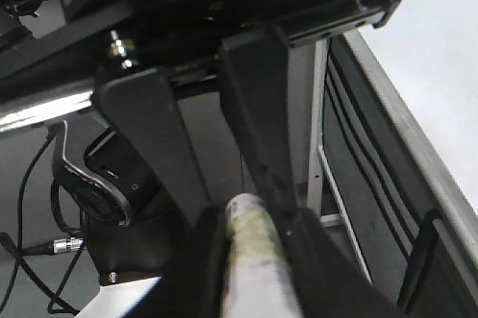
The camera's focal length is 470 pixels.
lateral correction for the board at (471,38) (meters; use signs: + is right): 0.200
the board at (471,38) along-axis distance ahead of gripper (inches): 13.4
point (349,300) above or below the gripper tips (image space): below
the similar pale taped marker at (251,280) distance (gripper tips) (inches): 1.7
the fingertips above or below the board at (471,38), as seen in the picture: below
